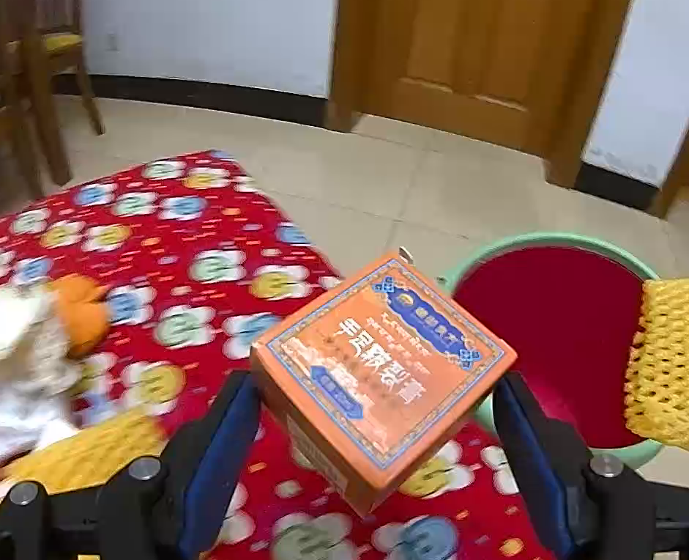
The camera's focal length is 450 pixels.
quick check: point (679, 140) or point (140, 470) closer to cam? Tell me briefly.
Closer: point (140, 470)

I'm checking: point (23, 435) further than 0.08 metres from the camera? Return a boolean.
true

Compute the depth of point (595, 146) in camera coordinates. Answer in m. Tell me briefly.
Looks like 1.40 metres.

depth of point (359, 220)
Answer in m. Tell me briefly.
Roughly 1.31 metres.

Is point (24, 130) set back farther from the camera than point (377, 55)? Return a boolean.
false

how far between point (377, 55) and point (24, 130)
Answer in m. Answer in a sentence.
My estimate is 1.34 metres.

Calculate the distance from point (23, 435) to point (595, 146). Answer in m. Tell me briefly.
Around 1.72 metres, point to point.

